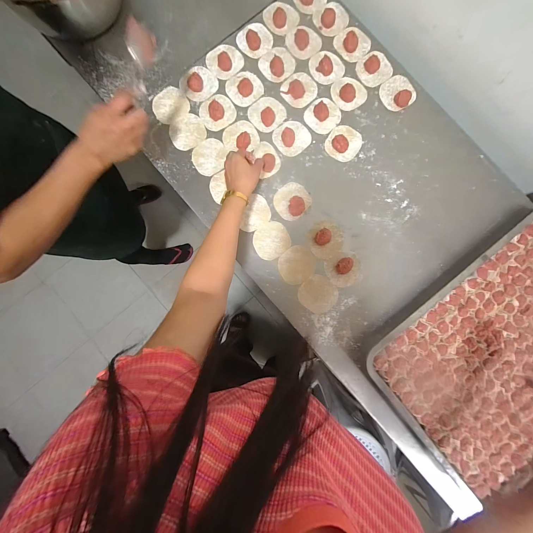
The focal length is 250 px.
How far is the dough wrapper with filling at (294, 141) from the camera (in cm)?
57.9
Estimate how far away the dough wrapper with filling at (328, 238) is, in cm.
55.3
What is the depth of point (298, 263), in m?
0.55
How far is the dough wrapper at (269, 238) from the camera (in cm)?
55.7
